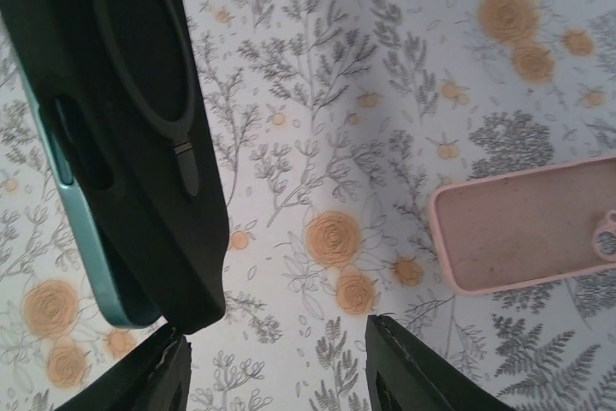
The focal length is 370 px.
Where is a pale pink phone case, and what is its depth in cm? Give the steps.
Pixel: (532, 226)
Edge pixels: (528, 170), (549, 280)
Apparent span = sqrt((549 - 528)^2 + (280 - 170)^2) = 112 px
Real span: about 7.7 cm
Distance = focal length * real span / apparent span = 370 * 7.7 / 112 = 25.4 cm
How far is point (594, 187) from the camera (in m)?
0.258
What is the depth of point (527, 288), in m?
0.251
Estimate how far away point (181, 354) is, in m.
0.088
